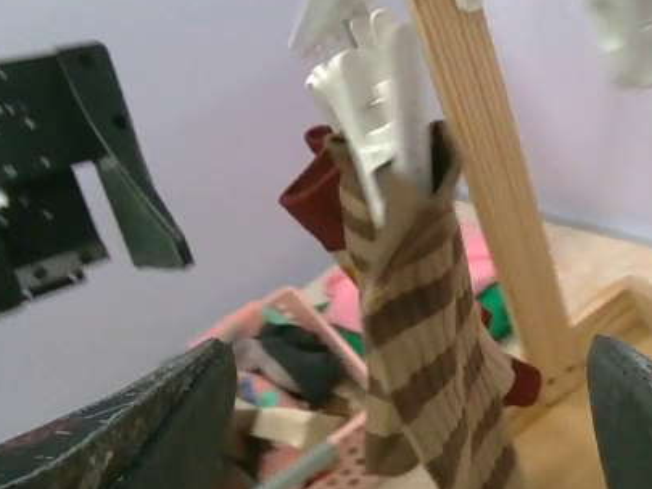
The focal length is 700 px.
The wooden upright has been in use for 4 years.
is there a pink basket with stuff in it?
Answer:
Yes, there's a pink basket with assorted items in it.
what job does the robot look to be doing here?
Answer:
handling clipped-up laundry
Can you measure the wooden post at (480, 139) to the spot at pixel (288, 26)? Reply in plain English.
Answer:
Looks like 21.8 in.
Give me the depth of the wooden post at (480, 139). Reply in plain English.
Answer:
I'd say 19.4 in.
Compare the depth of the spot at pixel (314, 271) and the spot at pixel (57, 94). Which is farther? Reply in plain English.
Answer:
I'd go with the spot at pixel (314, 271).
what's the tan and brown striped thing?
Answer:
It's a knitted fabric item, likely a sock.
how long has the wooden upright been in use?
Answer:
4 years
